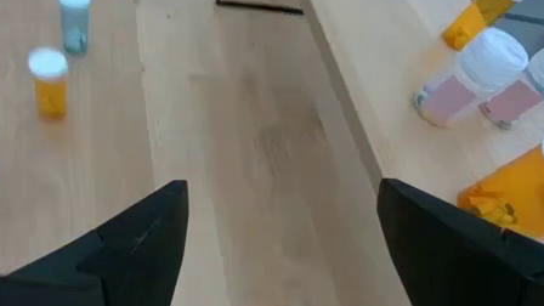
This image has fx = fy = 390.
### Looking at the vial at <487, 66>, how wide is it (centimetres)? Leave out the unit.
3.4

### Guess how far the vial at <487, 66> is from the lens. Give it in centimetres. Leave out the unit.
22.9

